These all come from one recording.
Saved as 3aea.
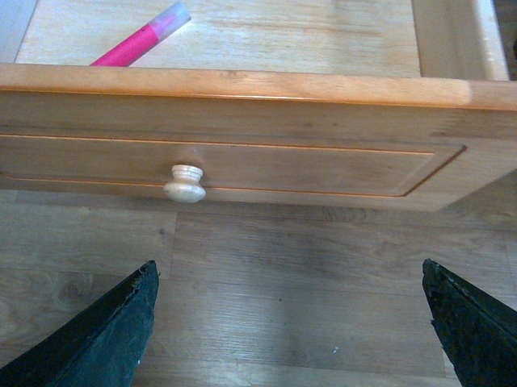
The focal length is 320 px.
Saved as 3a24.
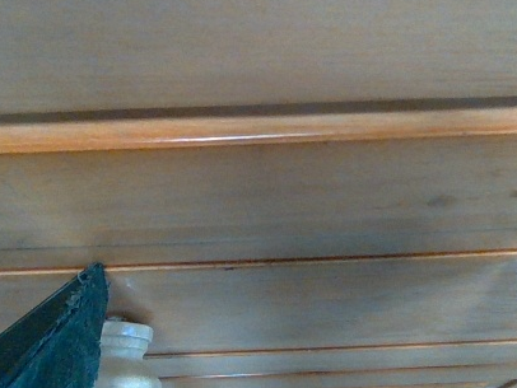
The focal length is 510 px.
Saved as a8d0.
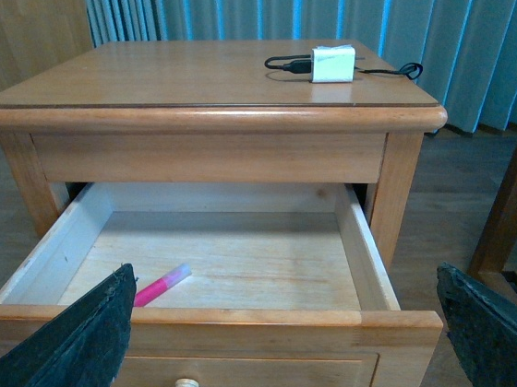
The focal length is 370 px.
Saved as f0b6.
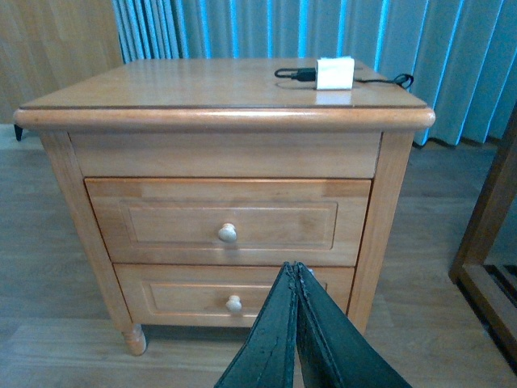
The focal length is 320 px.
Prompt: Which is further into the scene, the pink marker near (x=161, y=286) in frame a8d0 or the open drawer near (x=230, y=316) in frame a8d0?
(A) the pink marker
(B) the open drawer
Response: (A) the pink marker

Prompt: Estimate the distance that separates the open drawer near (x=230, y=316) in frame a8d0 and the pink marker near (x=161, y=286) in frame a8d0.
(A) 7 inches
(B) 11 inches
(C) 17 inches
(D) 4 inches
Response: (A) 7 inches

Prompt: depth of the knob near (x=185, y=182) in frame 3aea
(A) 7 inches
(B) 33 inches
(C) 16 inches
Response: (A) 7 inches

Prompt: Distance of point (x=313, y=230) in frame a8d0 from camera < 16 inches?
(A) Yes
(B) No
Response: (B) No

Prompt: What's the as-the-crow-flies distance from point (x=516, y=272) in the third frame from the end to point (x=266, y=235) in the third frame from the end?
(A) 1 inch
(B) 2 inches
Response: (B) 2 inches

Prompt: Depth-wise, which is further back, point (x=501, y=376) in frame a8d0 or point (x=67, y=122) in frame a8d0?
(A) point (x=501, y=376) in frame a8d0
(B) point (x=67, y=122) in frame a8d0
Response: (B) point (x=67, y=122) in frame a8d0

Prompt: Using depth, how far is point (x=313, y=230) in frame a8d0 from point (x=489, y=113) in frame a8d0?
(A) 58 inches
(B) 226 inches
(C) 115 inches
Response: (A) 58 inches

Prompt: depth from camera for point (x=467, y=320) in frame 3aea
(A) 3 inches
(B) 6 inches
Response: (A) 3 inches

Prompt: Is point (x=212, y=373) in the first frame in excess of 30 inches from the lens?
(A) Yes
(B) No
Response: (B) No

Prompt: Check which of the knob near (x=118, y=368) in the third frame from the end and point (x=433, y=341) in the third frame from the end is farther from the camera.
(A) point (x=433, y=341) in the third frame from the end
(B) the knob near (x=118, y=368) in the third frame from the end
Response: (A) point (x=433, y=341) in the third frame from the end

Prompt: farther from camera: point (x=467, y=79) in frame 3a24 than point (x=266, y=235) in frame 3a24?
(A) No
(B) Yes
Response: (A) No

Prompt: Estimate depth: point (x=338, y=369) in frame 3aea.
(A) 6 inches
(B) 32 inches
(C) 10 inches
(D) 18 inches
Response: (D) 18 inches

